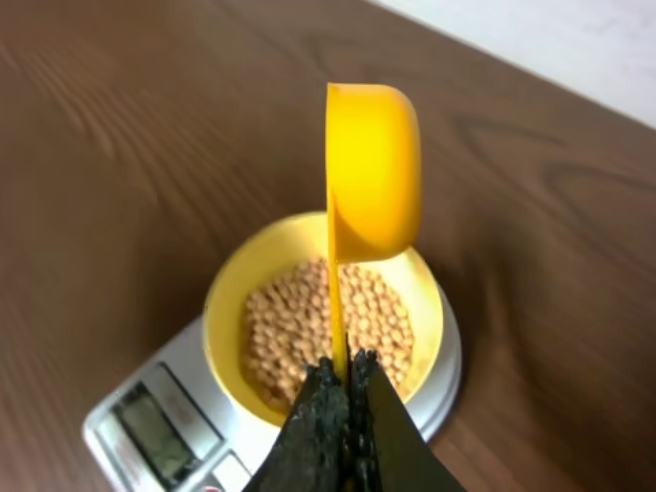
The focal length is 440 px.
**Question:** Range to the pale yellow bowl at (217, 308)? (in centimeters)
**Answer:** Around 22.9 centimetres

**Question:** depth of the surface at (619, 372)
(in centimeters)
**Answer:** Around 27.4 centimetres

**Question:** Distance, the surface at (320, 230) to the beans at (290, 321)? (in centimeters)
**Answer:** Around 5.5 centimetres

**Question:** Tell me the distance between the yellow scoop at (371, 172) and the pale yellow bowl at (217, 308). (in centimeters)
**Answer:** Around 14.2 centimetres

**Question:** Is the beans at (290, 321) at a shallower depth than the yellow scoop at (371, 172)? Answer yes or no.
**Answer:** No

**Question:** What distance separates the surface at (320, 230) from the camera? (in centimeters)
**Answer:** Around 25.6 centimetres

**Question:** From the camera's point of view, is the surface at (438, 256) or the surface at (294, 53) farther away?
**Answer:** The surface at (294, 53)

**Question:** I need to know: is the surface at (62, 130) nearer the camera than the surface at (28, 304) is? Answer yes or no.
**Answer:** No

